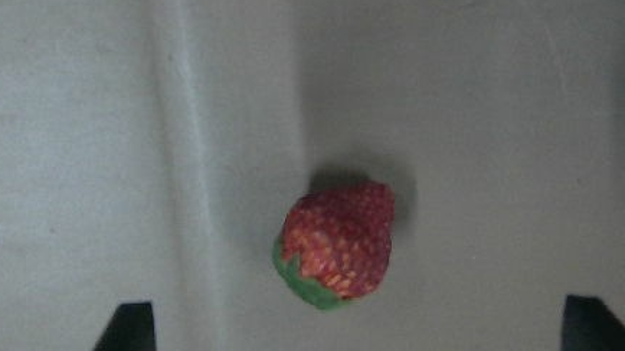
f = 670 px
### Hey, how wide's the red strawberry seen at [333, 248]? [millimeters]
31mm

